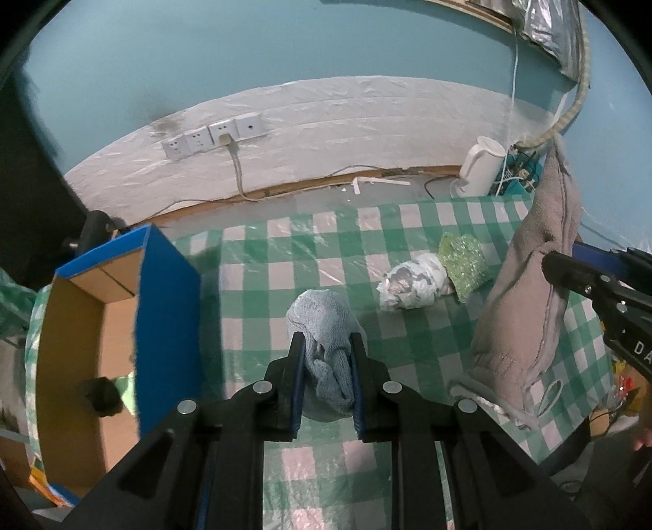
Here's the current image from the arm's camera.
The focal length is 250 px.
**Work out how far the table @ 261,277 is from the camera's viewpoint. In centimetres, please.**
28.5 centimetres or so.

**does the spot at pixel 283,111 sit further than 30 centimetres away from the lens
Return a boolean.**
true

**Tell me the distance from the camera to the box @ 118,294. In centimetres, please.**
Approximately 27.6 centimetres.

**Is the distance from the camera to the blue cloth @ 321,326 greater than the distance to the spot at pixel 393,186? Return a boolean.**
false

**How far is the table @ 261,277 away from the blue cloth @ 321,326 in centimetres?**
About 18.8 centimetres apart.

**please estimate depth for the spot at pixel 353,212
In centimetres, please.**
About 32.1 centimetres.

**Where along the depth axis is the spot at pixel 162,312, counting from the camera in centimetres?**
Estimated at 19.0 centimetres.

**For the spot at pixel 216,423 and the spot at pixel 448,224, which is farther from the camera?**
The spot at pixel 448,224 is further away.

